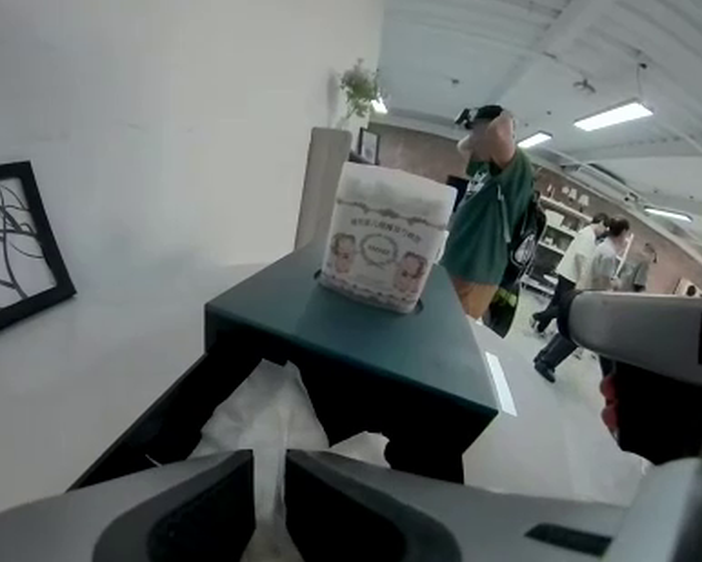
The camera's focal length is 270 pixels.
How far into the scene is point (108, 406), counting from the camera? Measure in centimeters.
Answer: Approximately 11.6 centimeters.
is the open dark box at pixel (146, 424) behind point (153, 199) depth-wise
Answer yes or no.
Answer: No.
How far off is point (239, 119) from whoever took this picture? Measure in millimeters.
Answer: Approximately 487 millimeters.
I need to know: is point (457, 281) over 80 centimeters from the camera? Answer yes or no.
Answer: Yes.
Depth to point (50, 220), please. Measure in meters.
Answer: Approximately 0.187 meters.
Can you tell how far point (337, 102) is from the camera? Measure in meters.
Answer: Approximately 1.027 meters.
